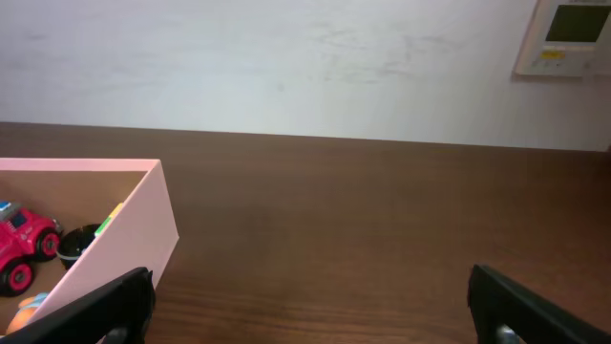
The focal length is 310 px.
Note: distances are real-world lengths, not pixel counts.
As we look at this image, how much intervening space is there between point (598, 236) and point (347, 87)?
0.413 meters

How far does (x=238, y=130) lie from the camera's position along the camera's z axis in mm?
626

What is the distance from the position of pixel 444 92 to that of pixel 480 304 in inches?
21.38

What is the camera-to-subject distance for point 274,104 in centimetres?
59.4

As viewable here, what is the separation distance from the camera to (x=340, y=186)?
460 millimetres

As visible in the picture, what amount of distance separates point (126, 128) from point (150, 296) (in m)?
0.637

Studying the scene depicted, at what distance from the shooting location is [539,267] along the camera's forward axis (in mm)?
333

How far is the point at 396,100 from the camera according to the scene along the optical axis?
1.875ft

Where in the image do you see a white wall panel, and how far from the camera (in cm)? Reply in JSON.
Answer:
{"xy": [565, 38], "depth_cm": 49.7}

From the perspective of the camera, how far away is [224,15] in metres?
0.523

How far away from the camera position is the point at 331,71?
0.555 meters

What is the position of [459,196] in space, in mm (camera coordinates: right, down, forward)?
(227, 37, 446)

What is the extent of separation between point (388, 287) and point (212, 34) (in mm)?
488

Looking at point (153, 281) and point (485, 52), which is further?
point (485, 52)

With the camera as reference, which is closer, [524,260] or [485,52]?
[524,260]

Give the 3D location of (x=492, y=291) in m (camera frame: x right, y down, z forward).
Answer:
(0.051, 0.032, 0.082)

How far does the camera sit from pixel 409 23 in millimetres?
507
